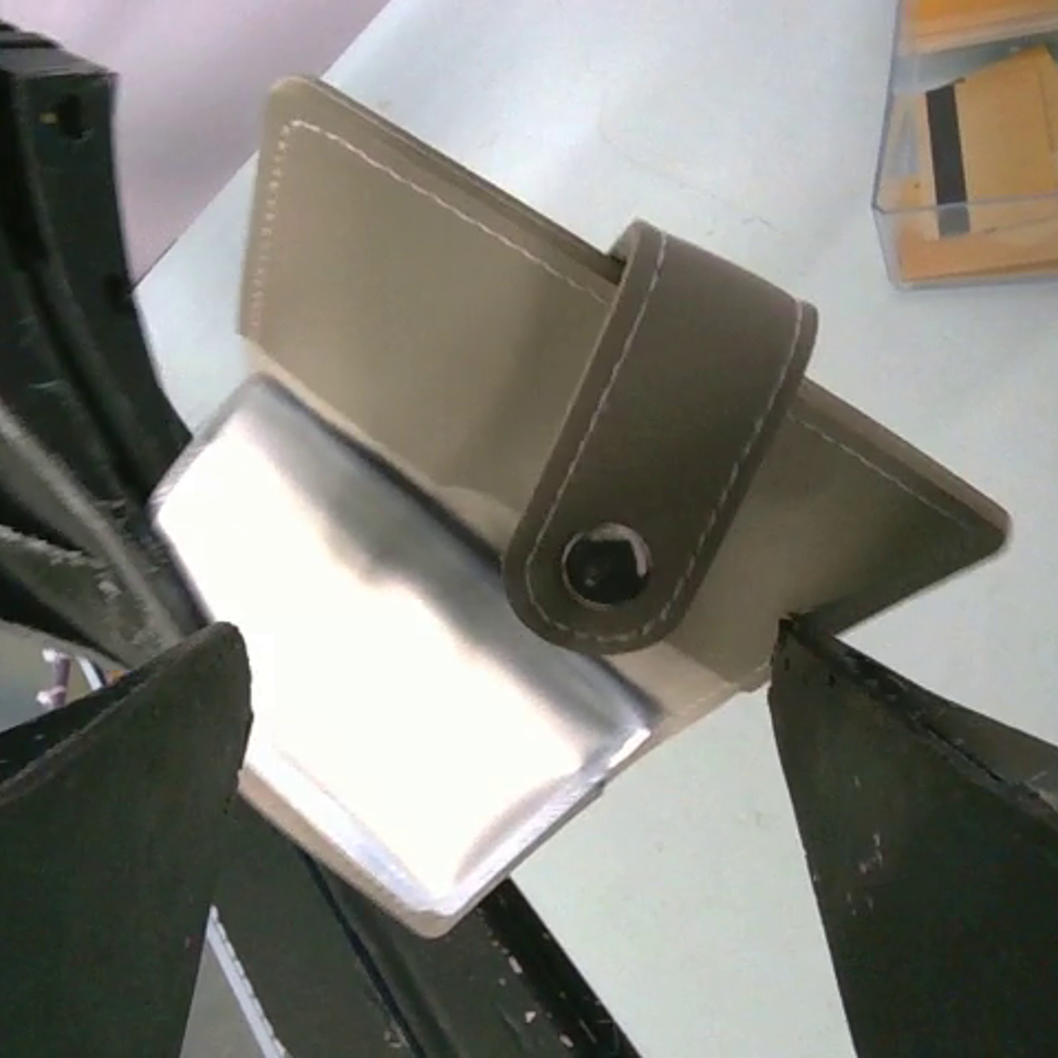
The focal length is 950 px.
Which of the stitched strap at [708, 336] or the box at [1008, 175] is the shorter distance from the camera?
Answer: stitched strap
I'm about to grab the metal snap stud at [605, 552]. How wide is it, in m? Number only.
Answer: 0.012
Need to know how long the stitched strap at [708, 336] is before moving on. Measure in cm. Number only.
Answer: 5.6
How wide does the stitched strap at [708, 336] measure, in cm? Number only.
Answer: 2.5
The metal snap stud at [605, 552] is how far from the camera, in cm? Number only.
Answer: 13.0
